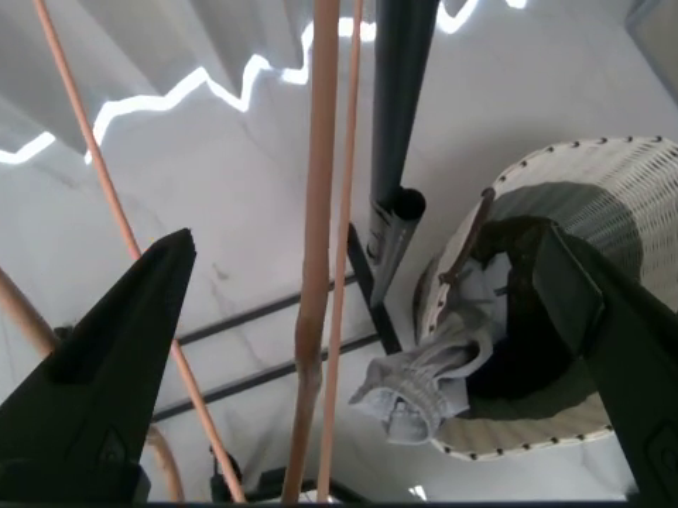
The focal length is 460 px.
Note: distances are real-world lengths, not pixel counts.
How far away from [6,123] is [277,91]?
0.645 metres

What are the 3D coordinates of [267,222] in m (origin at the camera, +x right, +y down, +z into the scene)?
(-0.171, -0.075, 1.089)

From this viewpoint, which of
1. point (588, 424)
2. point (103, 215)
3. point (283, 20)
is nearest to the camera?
point (588, 424)

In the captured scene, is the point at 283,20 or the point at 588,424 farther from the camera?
the point at 283,20

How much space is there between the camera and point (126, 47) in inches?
37.33

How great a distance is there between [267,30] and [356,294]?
0.624 m

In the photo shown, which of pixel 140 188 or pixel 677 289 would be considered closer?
pixel 677 289

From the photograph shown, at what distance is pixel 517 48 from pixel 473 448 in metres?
0.974

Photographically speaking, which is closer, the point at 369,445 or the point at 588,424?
the point at 588,424

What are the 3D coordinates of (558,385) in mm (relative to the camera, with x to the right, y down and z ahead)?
(381, 230, 794)

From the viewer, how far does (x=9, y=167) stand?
115.4 cm

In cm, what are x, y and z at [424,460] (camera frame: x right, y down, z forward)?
(18.4, 44.9, 98.7)

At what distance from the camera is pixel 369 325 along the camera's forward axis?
3.367 feet

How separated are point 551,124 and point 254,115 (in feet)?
2.376

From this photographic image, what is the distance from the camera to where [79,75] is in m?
1.000

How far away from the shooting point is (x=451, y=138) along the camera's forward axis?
3.619 feet

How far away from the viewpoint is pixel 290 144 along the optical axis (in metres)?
1.121

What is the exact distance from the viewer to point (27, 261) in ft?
3.632

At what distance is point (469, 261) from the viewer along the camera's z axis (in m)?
0.980

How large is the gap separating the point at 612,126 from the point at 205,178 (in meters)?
0.992

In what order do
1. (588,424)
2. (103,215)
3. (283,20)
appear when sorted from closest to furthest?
(588,424) → (283,20) → (103,215)

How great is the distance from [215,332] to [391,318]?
40.4 cm

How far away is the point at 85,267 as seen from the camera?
3.594 feet
